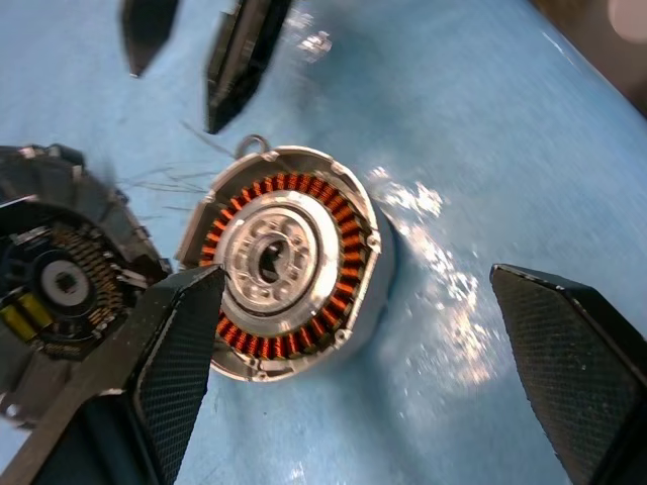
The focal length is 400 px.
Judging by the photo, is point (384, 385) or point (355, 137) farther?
point (355, 137)

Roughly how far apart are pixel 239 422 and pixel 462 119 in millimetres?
165

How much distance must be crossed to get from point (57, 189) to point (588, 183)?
0.606 ft

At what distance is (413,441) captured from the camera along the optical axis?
0.146 m

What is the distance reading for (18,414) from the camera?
9.6 cm

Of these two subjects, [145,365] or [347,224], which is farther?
[347,224]

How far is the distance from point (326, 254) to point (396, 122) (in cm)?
7.5

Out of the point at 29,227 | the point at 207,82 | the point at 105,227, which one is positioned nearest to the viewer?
the point at 29,227

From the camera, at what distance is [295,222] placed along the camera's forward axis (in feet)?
0.517

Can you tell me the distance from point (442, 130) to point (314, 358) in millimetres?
109

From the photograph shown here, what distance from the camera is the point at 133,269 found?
155 mm

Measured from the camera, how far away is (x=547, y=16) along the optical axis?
173 millimetres

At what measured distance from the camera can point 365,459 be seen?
0.497 ft

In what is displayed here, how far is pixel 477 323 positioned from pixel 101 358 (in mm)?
124

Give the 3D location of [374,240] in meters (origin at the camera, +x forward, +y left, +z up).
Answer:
(0.140, -0.017, 0.001)

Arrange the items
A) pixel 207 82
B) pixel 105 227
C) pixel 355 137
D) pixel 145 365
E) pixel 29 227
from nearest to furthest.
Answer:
pixel 145 365 < pixel 29 227 < pixel 105 227 < pixel 207 82 < pixel 355 137

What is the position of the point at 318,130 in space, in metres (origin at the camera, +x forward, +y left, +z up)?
(0.200, 0.003, 0.057)

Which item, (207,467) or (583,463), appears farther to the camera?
(207,467)

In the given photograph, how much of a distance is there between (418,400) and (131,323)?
0.373ft

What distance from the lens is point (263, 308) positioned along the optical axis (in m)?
0.155

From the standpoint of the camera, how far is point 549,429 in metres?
0.081

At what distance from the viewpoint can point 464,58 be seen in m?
0.176

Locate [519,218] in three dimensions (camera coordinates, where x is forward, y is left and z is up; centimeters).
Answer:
(14.9, -7.3, 1.0)
